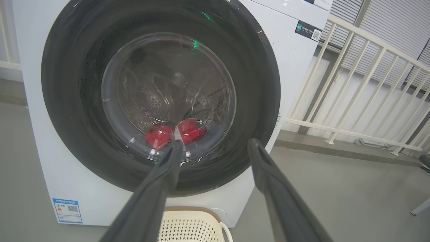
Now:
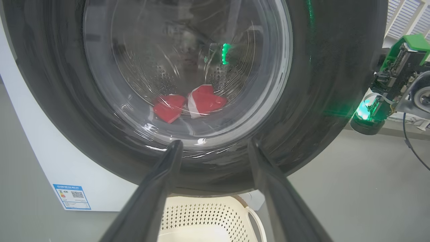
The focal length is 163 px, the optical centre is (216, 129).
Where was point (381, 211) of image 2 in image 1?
[348, 231]
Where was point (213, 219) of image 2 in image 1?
[192, 235]
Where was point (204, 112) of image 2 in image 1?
[186, 138]
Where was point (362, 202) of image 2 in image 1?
[331, 222]
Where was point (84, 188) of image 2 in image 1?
[80, 202]
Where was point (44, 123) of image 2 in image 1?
[56, 147]
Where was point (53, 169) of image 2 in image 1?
[56, 185]
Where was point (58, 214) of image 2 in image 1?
[52, 227]
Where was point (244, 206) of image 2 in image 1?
[218, 221]
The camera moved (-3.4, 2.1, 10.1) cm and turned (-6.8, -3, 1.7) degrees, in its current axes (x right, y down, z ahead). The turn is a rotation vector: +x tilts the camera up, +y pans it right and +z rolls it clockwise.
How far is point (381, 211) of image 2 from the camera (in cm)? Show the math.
Same point in image 1: (348, 231)
Lens distortion: too large to triangulate
Estimated depth ≈ 69.5 cm
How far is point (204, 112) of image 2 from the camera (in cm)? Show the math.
Same point in image 1: (186, 138)
Lens distortion: small
Without the rotation = (186, 138) rotated by (6.8, 3, -1.7) degrees = (195, 119)
Disparity in x = 195 - 204 = -9 px, too small to triangulate
Estimated depth ≈ 38.9 cm
